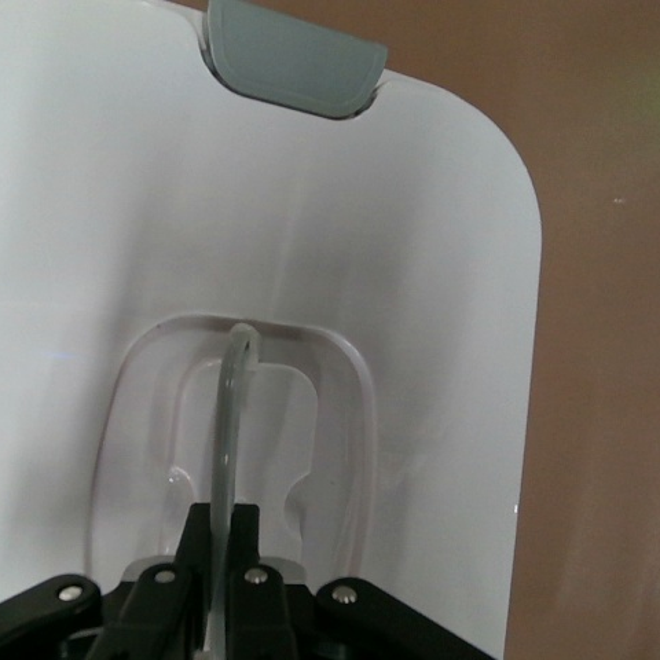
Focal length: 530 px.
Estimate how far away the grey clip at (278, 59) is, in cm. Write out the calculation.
Physical span ≈ 6.2 cm
Edge pixels: (206, 36), (373, 89)
Span in the image = √((373 − 206)² + (89 − 36)²) = 175 px
Depth = focal length × physical span / span in the image = 530 × 6.2 / 175 = 18.8 cm
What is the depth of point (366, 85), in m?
0.192
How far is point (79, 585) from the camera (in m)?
0.111
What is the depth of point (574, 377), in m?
0.409
